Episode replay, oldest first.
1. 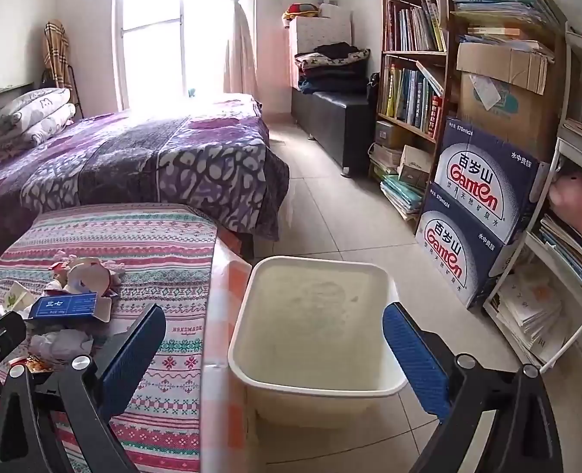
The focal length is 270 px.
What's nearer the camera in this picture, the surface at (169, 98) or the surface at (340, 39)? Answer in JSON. {"answer": "surface at (340, 39)"}
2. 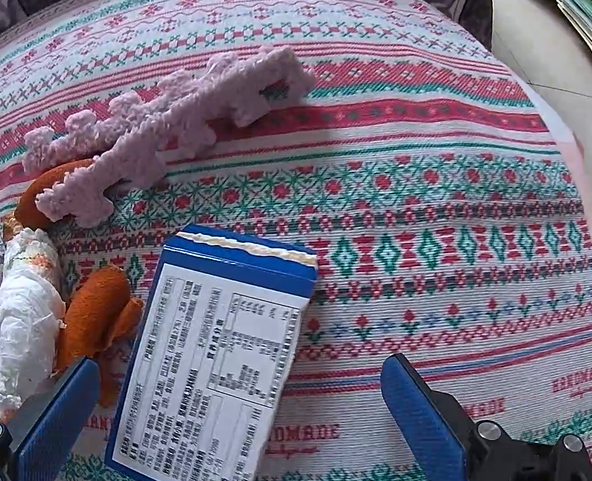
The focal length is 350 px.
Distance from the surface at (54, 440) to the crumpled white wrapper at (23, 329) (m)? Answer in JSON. {"answer_m": 0.05}
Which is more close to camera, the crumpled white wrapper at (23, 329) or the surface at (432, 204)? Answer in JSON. {"answer": "crumpled white wrapper at (23, 329)"}
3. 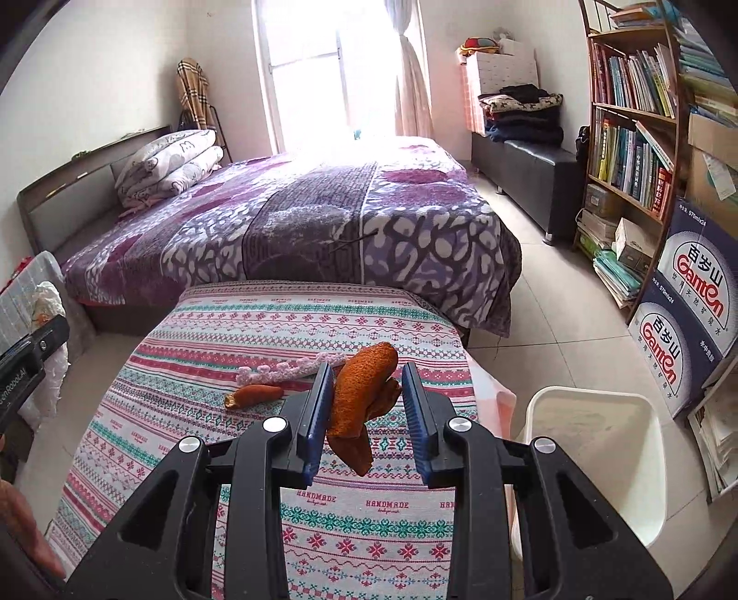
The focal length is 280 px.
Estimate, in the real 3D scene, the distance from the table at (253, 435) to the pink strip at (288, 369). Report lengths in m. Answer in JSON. {"answer_m": 0.30}
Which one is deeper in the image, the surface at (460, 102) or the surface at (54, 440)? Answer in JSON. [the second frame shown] {"answer": "surface at (460, 102)"}
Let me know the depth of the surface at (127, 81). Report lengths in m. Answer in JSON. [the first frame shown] {"answer_m": 2.01}
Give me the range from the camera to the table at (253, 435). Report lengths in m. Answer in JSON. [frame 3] {"answer_m": 0.07}
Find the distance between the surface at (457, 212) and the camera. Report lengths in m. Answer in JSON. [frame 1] {"answer_m": 0.69}
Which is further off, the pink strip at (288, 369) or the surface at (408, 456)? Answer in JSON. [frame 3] {"answer": "pink strip at (288, 369)"}
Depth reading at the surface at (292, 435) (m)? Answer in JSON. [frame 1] {"answer_m": 0.41}
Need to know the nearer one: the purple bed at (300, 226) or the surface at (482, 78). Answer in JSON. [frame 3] {"answer": "purple bed at (300, 226)"}
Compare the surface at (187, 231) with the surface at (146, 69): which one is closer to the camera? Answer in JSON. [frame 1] {"answer": "surface at (187, 231)"}
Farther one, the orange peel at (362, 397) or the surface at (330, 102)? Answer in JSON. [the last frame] {"answer": "surface at (330, 102)"}
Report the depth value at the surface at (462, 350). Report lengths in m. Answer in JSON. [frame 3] {"answer_m": 0.38}
